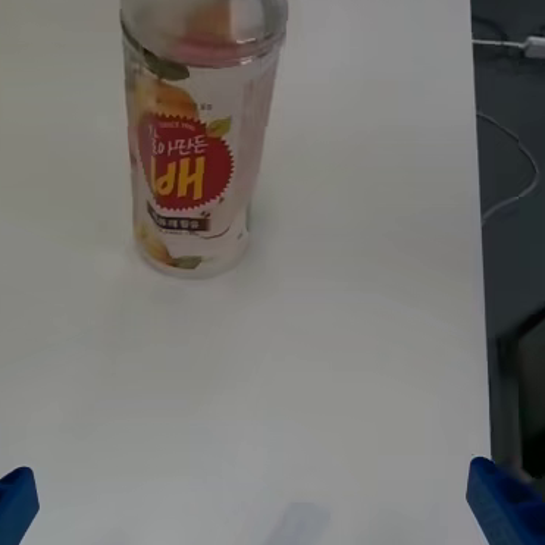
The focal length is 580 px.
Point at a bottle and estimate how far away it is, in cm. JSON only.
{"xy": [197, 80], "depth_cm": 22.5}
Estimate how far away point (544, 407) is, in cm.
47.8
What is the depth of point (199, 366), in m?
0.31
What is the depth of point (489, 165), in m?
1.69
